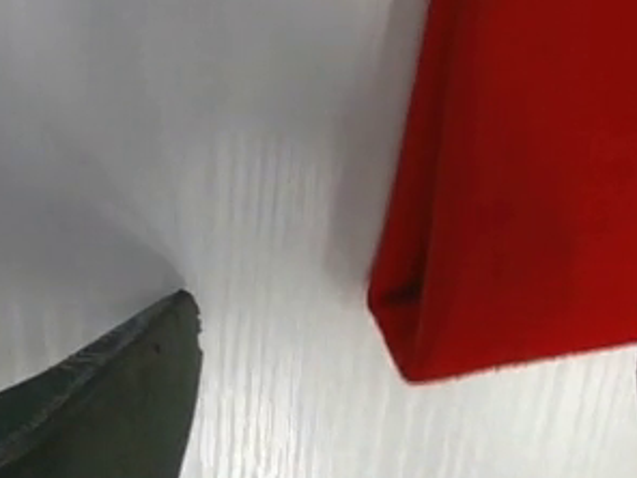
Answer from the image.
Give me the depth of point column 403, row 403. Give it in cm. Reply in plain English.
Relative to the camera, point column 403, row 403 sits at a depth of 18.7 cm.
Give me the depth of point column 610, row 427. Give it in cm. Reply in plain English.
Relative to the camera, point column 610, row 427 sits at a depth of 22.0 cm.
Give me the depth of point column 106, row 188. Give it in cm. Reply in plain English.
Relative to the camera, point column 106, row 188 sits at a depth of 13.8 cm.
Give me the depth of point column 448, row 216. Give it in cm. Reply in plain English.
Relative to the camera, point column 448, row 216 sits at a depth of 15.7 cm.
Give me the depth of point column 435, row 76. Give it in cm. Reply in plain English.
Relative to the camera, point column 435, row 76 sits at a depth of 14.6 cm.
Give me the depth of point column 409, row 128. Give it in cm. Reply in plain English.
Relative to the camera, point column 409, row 128 sits at a depth of 15.0 cm.
